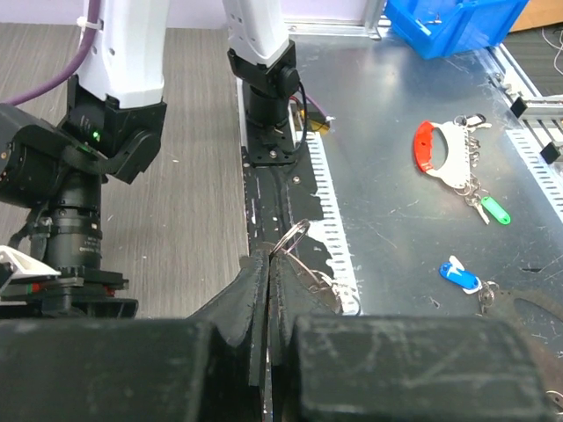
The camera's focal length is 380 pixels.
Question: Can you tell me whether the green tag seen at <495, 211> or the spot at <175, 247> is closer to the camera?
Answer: the spot at <175, 247>

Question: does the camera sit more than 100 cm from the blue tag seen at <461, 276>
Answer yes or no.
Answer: no

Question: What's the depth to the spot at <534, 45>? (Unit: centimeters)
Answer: 253.4 cm

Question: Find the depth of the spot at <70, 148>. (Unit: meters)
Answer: 0.300 m

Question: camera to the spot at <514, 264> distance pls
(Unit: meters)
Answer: 0.512 m

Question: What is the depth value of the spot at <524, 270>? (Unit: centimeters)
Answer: 50.9 cm

